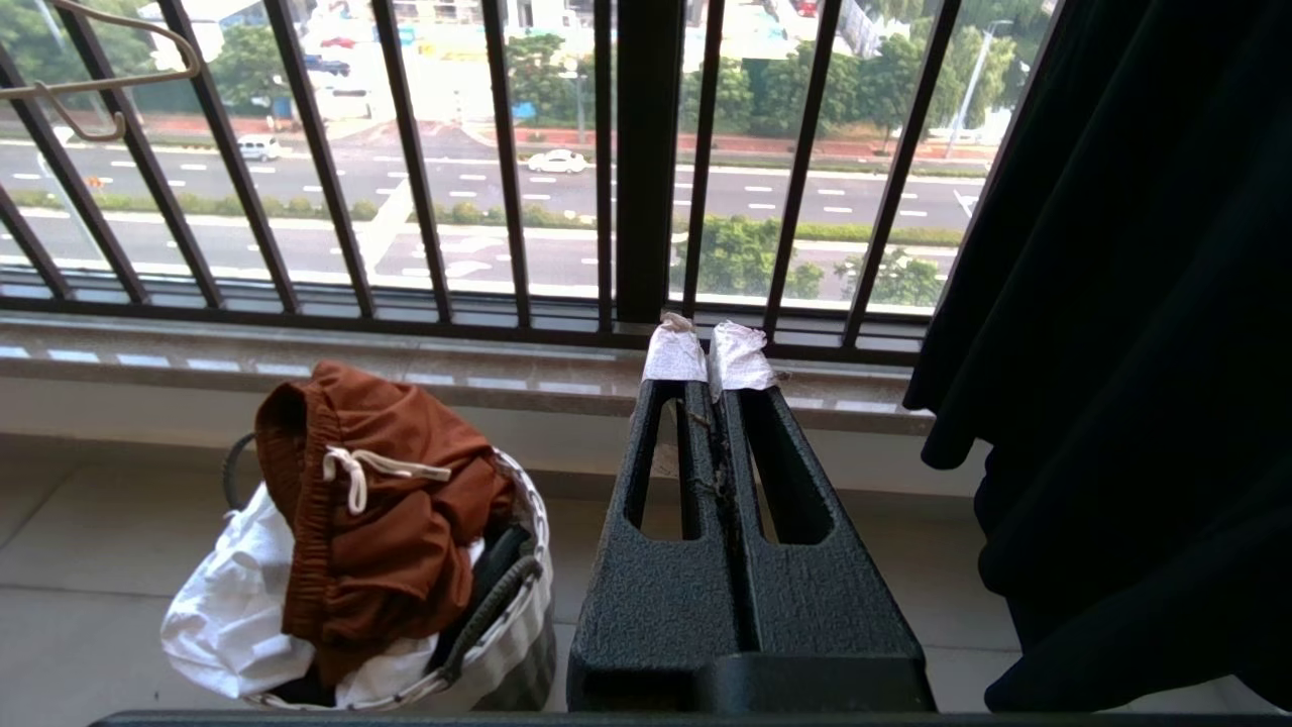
Prompt: Am I right that the rust-brown garment is wider than 9 centimetres?
Response: yes

Prompt: The white drawstring at 356,457 from the rust-brown garment at 379,587, distance?
Response: ~13.2 centimetres

Prompt: What's the range from the camera to the laundry basket?
Response: ~70.7 centimetres

